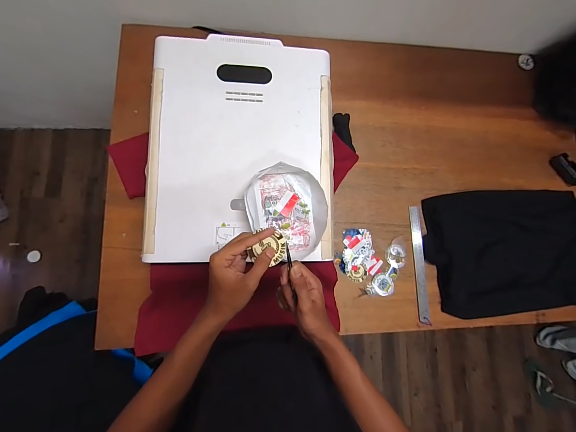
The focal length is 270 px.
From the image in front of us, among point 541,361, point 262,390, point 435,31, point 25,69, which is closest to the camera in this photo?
point 262,390

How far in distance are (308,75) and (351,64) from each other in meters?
0.338

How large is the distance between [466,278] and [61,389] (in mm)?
1118

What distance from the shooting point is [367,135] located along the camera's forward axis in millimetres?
806

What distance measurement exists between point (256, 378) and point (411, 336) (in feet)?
4.643

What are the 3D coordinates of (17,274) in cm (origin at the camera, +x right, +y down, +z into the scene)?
(-134.3, 29.1, 132.2)

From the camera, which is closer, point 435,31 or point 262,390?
point 262,390

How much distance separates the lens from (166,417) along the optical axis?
0.346 m

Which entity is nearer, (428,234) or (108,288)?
(108,288)

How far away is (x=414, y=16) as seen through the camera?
87.9cm

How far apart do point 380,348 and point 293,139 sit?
1.389 metres

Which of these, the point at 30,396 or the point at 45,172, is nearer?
the point at 30,396

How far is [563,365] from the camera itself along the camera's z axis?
1.633m

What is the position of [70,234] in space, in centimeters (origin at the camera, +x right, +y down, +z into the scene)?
(-114.6, 9.5, 139.9)

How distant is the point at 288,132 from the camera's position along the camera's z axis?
60.3 centimetres

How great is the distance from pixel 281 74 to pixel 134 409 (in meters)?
0.662

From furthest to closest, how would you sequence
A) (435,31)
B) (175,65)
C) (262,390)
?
(435,31) → (175,65) → (262,390)

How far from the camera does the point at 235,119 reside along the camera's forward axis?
0.599m

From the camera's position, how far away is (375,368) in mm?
1492

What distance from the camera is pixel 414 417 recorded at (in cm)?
148.4

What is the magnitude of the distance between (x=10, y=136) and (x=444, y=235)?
2.153m

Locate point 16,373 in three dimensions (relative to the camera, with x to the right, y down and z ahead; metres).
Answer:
(-0.681, 0.394, 0.667)

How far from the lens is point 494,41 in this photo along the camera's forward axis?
87.6 cm
